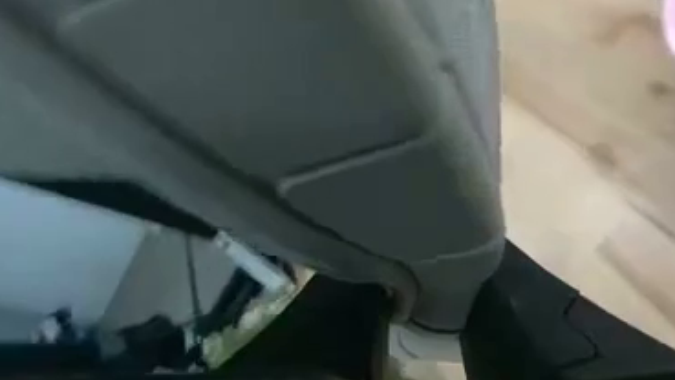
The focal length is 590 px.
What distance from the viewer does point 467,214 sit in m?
0.074

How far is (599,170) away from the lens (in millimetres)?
465

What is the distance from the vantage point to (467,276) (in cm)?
8.4

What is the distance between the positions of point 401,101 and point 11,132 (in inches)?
1.63

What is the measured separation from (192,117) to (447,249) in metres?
0.038

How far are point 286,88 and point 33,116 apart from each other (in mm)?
26

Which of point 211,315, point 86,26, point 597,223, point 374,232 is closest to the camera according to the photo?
point 86,26

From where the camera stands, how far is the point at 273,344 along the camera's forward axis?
0.065 metres

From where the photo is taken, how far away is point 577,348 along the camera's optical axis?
0.062m

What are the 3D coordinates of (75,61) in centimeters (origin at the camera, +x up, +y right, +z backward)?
(1.2, -2.5, -5.7)

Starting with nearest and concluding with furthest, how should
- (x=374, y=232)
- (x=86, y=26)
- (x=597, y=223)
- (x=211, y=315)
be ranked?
(x=86, y=26)
(x=374, y=232)
(x=597, y=223)
(x=211, y=315)

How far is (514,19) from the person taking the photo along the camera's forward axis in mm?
606

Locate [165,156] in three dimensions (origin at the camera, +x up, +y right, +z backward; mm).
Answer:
(4, -18, -65)

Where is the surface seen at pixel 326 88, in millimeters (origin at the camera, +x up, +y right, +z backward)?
(10, -1, -59)

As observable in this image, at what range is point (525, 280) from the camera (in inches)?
3.12

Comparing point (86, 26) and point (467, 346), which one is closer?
point (86, 26)

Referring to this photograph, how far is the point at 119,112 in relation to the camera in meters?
0.061

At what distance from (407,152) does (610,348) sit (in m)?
0.030

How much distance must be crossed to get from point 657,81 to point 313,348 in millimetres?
463

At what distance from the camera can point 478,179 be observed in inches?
2.75

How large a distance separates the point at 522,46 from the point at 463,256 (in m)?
0.555

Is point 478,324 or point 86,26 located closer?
point 86,26

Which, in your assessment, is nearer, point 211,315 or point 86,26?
point 86,26
